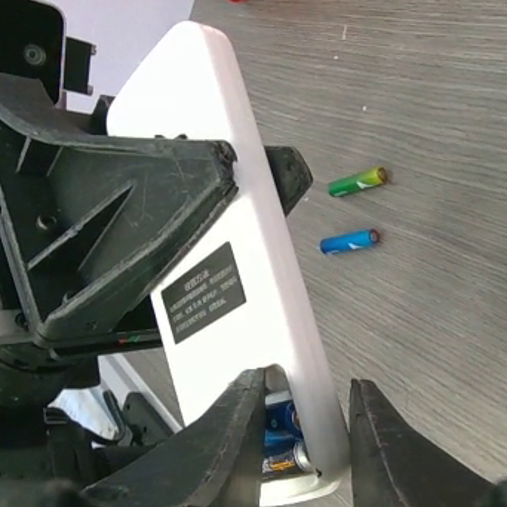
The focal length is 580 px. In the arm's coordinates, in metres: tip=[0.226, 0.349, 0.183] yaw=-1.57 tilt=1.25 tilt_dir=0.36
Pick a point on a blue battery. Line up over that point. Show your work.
Blue battery: pixel (360, 239)
Where the gripper would land: (307, 389)
Offset right in the image: about -0.115 m (measured parallel to the ground, though from here the point appears right of the landing spot)
Offset up in the image: about 0.110 m
Image right, in the arm's axes = (cos(yaw), sin(yaw)) = (cos(-1.57), sin(-1.57)) = (0.001, -1.000)
Image up, in the arm's axes = (-sin(yaw), cos(yaw)) = (1.000, 0.001)
Move = offset right * image right + offset up * image up = -0.115 * (0.001, -1.000) + 0.110 * (1.000, 0.001) = (0.110, 0.115) m
New position = tip + move = (0.226, 0.349) + (0.110, 0.115) = (0.336, 0.464) m
Length of the move = sqrt(0.110^2 + 0.115^2) = 0.159 m
Already lined up (within 0.02 m)? 0.159 >= 0.02, so no
